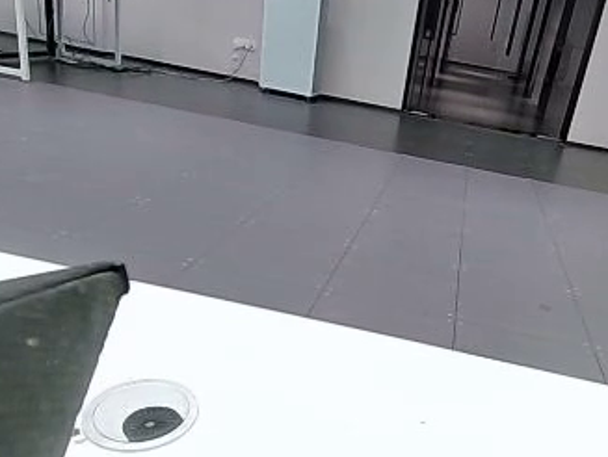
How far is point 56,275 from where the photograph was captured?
0.289ft

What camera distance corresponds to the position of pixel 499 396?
1.278 feet

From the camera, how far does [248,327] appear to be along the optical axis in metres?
0.447

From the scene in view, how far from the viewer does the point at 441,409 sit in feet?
1.221

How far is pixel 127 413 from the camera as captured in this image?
1.160ft

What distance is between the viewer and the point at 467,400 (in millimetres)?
382

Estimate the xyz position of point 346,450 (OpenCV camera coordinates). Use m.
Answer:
(0.026, 0.133, 0.334)

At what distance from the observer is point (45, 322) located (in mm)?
83

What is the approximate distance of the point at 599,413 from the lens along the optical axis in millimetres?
381

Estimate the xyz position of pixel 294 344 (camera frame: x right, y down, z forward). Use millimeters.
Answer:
(-6, 88, 431)

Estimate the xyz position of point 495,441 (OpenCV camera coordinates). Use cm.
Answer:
(12.3, 13.8, 34.7)

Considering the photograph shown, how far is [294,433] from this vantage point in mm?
346
